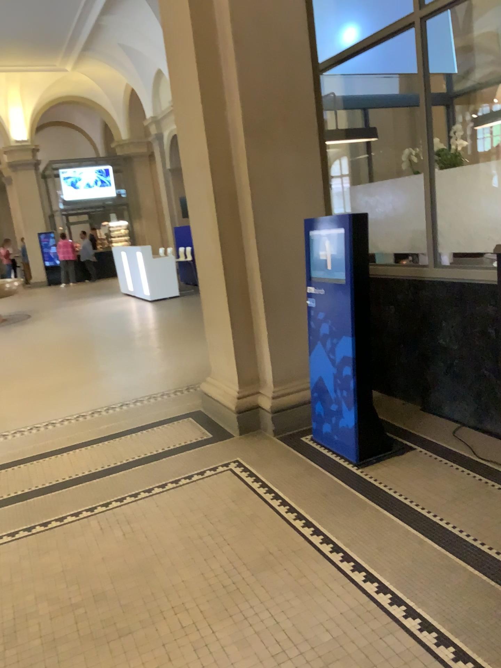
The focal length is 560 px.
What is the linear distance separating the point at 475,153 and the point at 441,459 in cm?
201

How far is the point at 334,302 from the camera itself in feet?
10.3

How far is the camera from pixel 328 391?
129 inches

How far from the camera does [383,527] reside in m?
2.54

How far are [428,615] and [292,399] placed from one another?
79.3 inches

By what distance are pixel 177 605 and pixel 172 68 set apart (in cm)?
322

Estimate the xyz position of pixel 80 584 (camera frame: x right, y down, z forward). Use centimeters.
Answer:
(-73, 108, 240)

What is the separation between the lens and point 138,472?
3.44 m

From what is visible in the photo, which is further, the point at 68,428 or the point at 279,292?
the point at 68,428

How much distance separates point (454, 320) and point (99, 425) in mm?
2713

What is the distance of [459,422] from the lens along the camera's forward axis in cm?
357

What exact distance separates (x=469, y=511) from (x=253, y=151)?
2402 millimetres

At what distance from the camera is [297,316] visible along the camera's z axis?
382cm

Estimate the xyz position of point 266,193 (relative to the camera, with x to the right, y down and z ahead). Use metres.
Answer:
(0.09, -0.90, 3.61)

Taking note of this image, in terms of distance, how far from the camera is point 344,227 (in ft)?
10.0

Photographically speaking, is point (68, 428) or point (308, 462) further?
point (68, 428)

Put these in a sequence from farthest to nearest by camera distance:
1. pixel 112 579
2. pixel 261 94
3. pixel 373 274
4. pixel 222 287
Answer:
pixel 373 274 > pixel 222 287 > pixel 261 94 > pixel 112 579

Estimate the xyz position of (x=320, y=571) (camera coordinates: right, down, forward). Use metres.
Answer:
(0.28, 0.98, 2.28)

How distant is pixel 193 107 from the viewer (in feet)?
12.1

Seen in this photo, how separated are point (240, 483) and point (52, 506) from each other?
3.49 feet

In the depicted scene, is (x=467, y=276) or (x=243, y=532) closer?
(x=243, y=532)

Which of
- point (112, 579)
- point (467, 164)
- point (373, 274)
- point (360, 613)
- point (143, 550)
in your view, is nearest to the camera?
point (360, 613)

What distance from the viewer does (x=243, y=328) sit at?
383 centimetres
